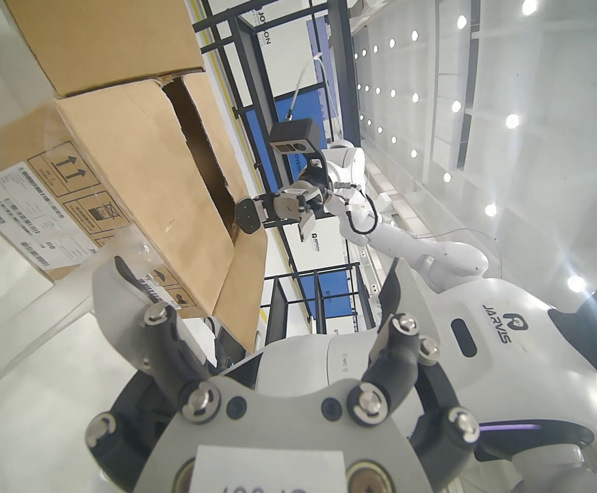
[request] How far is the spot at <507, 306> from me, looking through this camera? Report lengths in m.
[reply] 0.349m
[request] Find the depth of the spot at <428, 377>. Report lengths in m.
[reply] 0.073m
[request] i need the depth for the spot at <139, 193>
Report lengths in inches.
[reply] 7.1in
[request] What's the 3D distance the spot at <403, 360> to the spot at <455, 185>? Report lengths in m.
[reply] 6.052m
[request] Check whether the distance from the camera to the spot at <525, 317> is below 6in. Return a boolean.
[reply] false
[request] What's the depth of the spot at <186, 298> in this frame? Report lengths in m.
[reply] 0.237m
